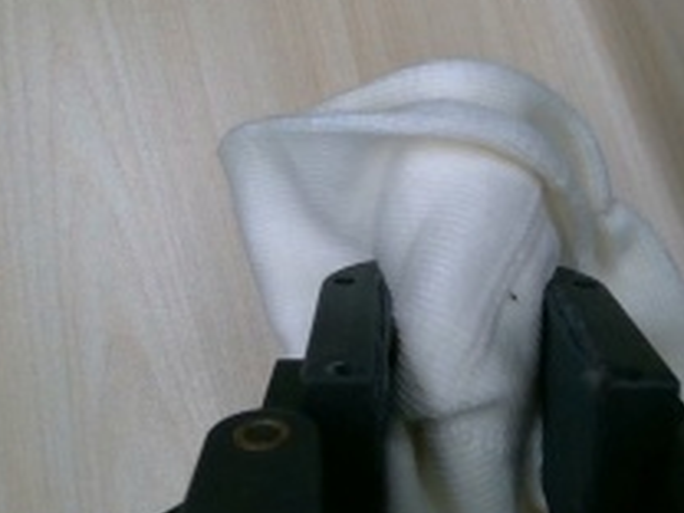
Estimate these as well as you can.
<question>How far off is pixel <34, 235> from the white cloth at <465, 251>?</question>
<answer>The Euclidean distance from the white cloth at <465, 251> to pixel <34, 235> measures 0.142 m.</answer>
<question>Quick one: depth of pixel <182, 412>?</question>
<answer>The camera's distance to pixel <182, 412> comes out to 0.183 m.</answer>
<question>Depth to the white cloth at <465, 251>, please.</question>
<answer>The camera sees the white cloth at <465, 251> at a depth of 0.093 m.</answer>
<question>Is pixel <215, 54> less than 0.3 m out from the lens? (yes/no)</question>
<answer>yes</answer>
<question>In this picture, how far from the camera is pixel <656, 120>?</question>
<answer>Relative to the camera, pixel <656, 120> sits at a depth of 0.180 m.</answer>
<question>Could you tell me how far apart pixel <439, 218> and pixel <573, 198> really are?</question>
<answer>The Euclidean distance from pixel <439, 218> to pixel <573, 198> measures 0.021 m.</answer>
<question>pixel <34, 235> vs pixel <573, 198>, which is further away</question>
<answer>Between pixel <34, 235> and pixel <573, 198>, the greater distance from the camera belongs to pixel <34, 235>.</answer>
